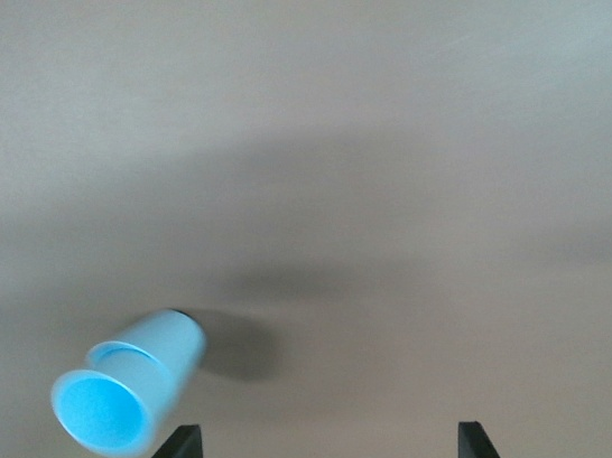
Operator: From this photo, how wide is the sky-blue cup @ (113, 403)?
(A) 8.2 cm
(B) 5.2 cm
Robot: A
Operator: How far from the camera would you say the sky-blue cup @ (113, 403) is?
(A) 18.7 cm
(B) 62.9 cm
(C) 10.2 cm
(D) 34.3 cm
Robot: D
Operator: Compute the real length of the sky-blue cup @ (113, 403).
(A) 22.6 cm
(B) 37.3 cm
(C) 8.3 cm
(D) 13.7 cm
Robot: D
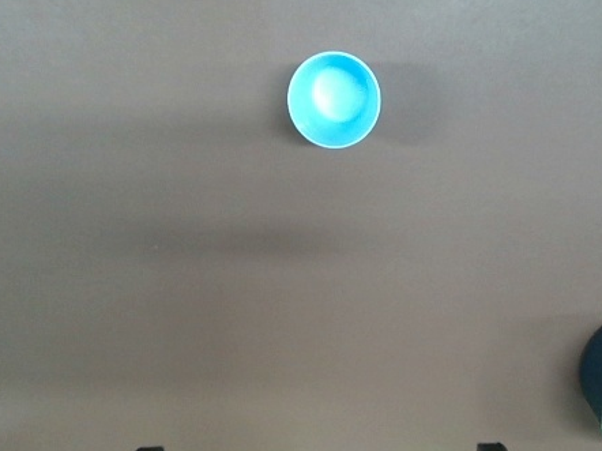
Operator: How far from the camera would you say the sky-blue cup @ (333, 87) is?
(A) 9.8 cm
(B) 28.4 cm
(C) 48.5 cm
(D) 16.6 cm
Robot: C
